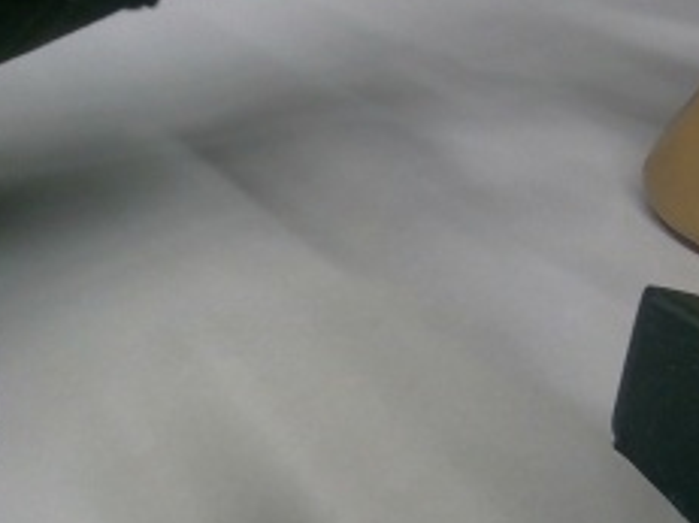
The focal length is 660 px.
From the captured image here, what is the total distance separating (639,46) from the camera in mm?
293

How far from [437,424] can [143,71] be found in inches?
9.49

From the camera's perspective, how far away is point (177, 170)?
270 mm

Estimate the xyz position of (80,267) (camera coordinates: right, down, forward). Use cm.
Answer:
(-10.2, 0.2, 23.7)

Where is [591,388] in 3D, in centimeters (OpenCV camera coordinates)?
(6.3, 3.4, 18.9)

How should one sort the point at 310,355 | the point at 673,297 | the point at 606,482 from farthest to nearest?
1. the point at 310,355
2. the point at 606,482
3. the point at 673,297

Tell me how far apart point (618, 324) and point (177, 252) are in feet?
0.476

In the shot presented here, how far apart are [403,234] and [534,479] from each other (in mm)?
92

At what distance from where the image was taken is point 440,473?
0.175 meters

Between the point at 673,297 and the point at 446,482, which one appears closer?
the point at 673,297

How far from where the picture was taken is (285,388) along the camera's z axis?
0.639ft

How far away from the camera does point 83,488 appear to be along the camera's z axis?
177 millimetres

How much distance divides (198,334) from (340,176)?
8.6cm

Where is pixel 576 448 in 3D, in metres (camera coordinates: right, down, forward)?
(0.056, 0.048, 0.177)

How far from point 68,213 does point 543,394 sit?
0.191m

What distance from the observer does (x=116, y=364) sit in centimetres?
20.5

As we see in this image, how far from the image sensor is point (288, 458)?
18.0 centimetres

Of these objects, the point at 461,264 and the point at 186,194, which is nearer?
the point at 461,264

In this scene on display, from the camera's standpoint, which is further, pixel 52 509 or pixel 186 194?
pixel 186 194

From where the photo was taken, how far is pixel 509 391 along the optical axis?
0.189 meters

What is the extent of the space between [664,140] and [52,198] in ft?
0.739

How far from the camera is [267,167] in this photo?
26.6 centimetres

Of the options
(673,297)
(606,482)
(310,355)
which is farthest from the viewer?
(310,355)
